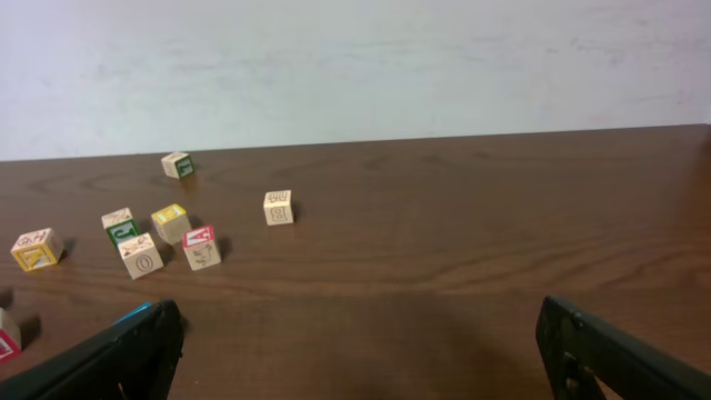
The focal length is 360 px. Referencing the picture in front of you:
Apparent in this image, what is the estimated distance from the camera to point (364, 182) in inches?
19.45

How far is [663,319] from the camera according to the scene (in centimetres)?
27.6

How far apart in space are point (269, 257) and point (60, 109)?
0.51 metres

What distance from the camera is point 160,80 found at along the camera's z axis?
0.57m

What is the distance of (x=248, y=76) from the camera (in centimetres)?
56.2

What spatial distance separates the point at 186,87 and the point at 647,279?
637mm

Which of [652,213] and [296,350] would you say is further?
[652,213]

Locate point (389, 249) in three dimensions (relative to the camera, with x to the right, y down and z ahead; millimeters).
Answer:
(38, 52, 371)

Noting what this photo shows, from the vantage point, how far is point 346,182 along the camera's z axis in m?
0.50

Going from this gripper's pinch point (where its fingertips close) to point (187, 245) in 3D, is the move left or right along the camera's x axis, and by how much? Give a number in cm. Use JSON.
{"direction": "left", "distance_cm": 16.1}

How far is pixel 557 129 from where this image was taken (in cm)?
59.1

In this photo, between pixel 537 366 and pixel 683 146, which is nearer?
pixel 537 366

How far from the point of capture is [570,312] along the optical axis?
0.270ft

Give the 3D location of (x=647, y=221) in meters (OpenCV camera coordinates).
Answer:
(0.312, 0.025, 0.377)

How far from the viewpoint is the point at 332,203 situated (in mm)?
452

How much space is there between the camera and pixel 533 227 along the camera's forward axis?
0.38 m

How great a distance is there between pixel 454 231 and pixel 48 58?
66.2 cm

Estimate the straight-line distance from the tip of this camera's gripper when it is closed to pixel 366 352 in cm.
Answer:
19.5

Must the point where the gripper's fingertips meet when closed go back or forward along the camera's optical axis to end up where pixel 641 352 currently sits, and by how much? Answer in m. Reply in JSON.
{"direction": "back", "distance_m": 0.030}

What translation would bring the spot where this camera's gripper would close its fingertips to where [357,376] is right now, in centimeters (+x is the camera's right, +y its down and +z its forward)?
(0.4, 9.2, 16.1)

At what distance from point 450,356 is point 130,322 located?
0.24 metres

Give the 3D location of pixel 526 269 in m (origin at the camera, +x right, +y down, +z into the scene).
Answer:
(0.161, 0.066, 0.332)

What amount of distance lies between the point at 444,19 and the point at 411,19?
4.7 centimetres

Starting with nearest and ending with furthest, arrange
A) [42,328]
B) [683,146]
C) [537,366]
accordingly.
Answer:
[537,366] → [42,328] → [683,146]

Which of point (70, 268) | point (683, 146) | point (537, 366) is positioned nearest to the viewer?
point (537, 366)

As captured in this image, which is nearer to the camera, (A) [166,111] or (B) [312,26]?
(B) [312,26]

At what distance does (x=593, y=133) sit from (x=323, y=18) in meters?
0.46
